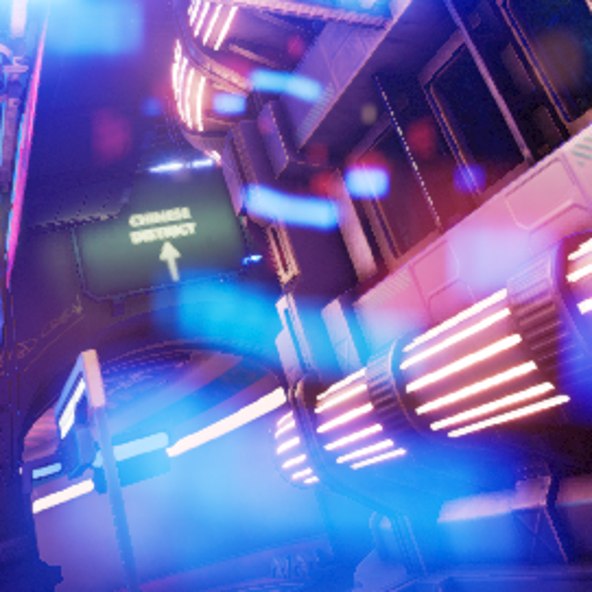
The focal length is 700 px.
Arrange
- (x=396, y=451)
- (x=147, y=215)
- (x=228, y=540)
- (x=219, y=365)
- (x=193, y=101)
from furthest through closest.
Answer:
(x=228, y=540)
(x=219, y=365)
(x=147, y=215)
(x=193, y=101)
(x=396, y=451)

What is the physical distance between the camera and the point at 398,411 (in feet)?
17.7

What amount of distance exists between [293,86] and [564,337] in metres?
4.27

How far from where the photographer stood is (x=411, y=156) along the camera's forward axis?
5.84 metres

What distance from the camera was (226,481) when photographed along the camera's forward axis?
45397 millimetres

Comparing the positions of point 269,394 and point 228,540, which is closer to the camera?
point 269,394

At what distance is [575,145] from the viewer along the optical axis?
13.7 ft

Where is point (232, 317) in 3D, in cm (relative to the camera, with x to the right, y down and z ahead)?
(-301, 75, 3401)

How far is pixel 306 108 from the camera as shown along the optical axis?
6.91 metres

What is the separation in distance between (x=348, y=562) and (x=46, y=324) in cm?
1637

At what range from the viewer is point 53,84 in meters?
18.7

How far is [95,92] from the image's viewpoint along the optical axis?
19907mm

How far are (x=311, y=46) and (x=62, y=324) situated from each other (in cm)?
2423

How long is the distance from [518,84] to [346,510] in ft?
99.2

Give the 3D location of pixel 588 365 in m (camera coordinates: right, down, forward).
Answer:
(1.50, 0.32, 3.79)

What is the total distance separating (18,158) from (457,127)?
10.6m

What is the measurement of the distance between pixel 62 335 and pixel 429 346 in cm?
2600

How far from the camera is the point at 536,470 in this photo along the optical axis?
575 centimetres

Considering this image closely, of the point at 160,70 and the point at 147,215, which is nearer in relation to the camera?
the point at 160,70

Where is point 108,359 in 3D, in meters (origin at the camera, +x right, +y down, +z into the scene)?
(-8.25, 2.47, 31.94)

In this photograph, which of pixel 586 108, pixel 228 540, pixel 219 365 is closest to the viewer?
pixel 586 108

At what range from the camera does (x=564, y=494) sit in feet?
18.1

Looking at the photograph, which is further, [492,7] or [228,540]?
[228,540]
